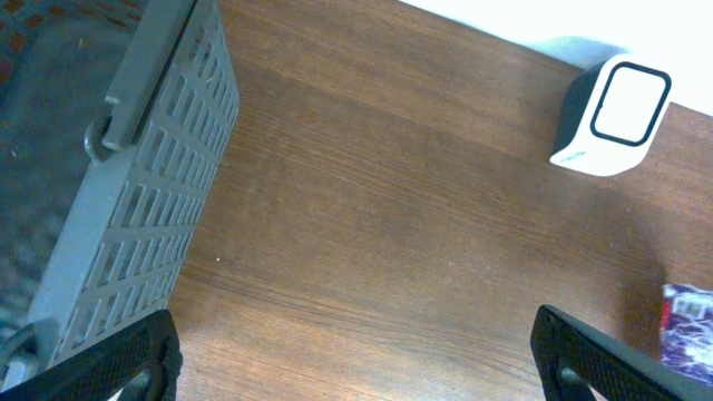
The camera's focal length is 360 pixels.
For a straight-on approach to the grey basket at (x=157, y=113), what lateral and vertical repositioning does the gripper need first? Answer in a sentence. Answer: Shift 111 mm left and 29 mm up.
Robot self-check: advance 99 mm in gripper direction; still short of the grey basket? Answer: yes
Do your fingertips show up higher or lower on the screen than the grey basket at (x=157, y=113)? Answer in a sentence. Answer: The fingertips are lower in the photo.
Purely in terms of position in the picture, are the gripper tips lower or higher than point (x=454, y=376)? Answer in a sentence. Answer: In the picture, the gripper tips appear higher than point (x=454, y=376).
